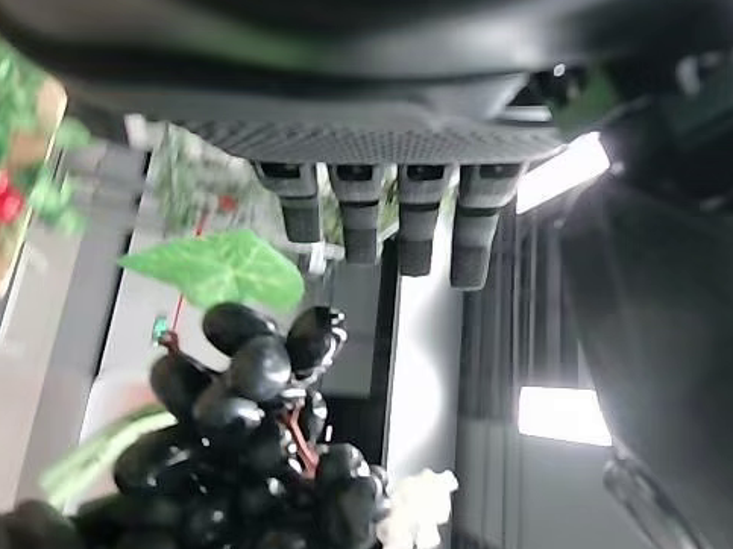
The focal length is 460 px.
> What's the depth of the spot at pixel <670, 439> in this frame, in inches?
2.9
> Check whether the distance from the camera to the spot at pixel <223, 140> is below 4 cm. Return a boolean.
false
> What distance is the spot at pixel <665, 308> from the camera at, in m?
0.065
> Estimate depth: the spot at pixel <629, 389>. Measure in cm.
7.5
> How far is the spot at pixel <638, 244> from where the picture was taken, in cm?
6.6
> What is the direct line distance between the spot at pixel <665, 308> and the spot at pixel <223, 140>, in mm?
71
